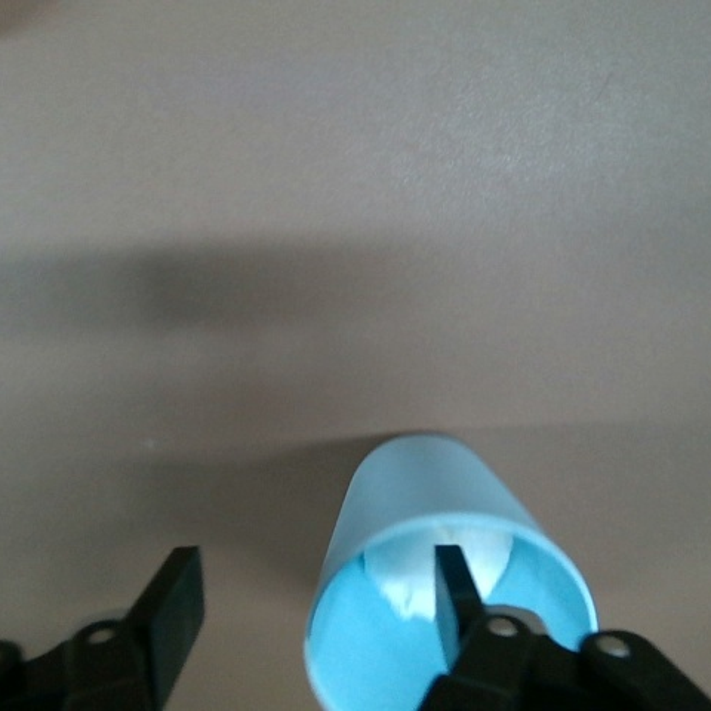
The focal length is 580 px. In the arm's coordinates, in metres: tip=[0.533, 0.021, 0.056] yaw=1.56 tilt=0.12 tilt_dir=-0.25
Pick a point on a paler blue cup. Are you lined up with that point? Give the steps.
Paler blue cup: at (422, 492)
Where the gripper would land: (330, 474)
Error right in the picture ~ 0.030 m
Error up in the picture ~ 0.020 m (measured parallel to the ground, though from here the point appears below the landing spot)
Picture right, in the arm's axes = (cos(yaw), sin(yaw)) = (cos(1.56), sin(1.56)) = (0.011, 1.000)
Picture up, in the arm's axes = (-sin(yaw), cos(yaw)) = (-1.000, 0.011)
Move = error right * picture right + error up * picture up = 0.030 * (0.011, 1.000) + 0.020 * (-1.000, 0.011) = (-0.020, 0.030) m
Target = tip + move = (0.533, 0.021) + (-0.020, 0.030) = (0.513, 0.051) m
Length of the move = sqrt((-0.020)**2 + 0.030**2) = 0.036 m
Lined up (within 0.02 m)? 0.036 >= 0.02, so no
